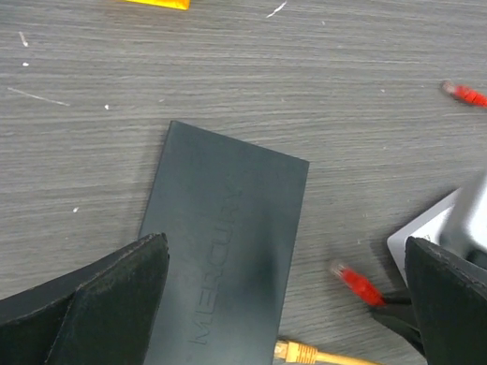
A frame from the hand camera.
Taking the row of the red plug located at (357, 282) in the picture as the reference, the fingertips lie above it.
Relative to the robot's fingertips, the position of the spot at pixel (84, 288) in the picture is lower.
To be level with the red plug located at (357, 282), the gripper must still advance 5.9cm.
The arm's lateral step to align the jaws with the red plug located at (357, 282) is 5.0cm to the right.
